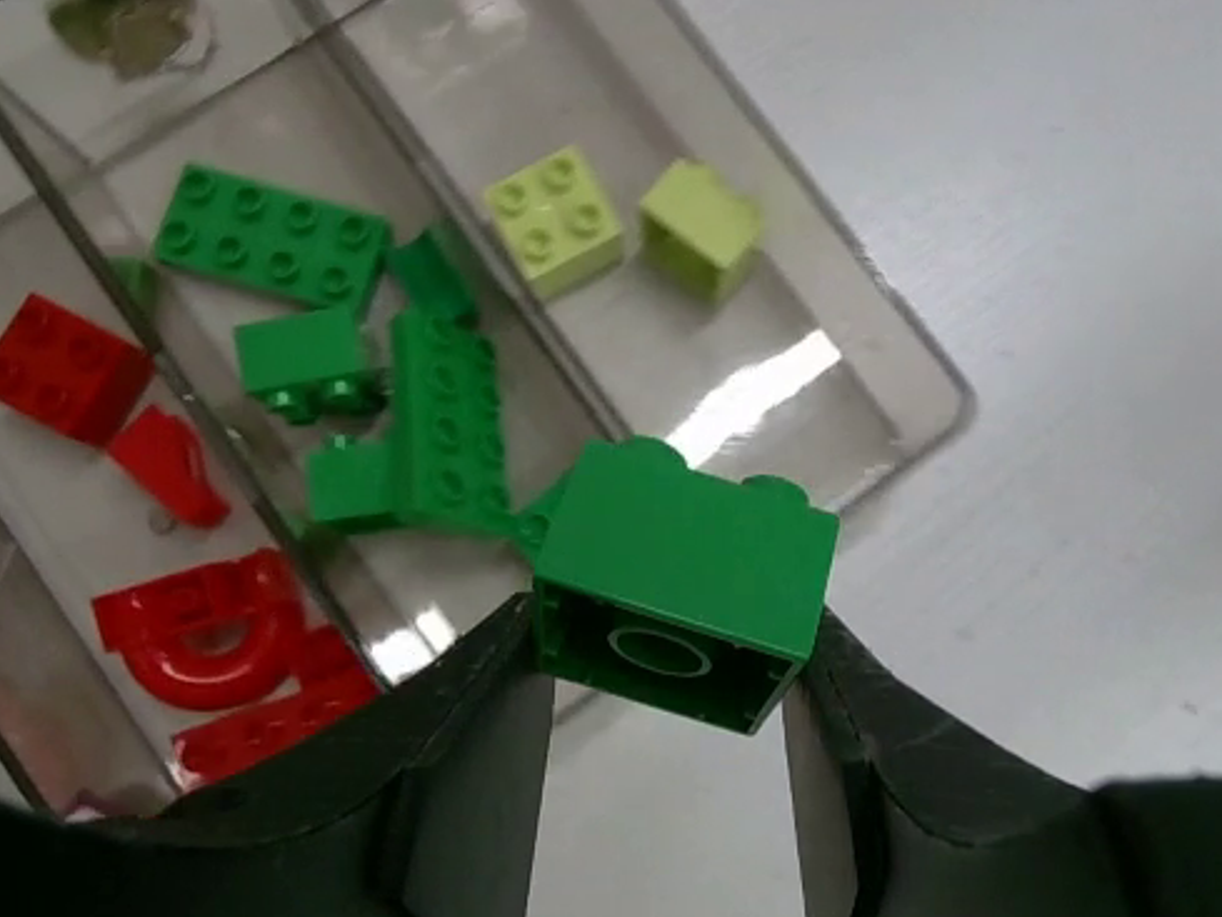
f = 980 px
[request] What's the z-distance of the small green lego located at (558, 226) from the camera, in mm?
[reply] 285mm
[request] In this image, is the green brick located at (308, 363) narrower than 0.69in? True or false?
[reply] False
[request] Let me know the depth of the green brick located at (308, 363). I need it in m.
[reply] 0.262m
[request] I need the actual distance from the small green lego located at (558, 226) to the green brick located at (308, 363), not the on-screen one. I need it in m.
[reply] 0.081m
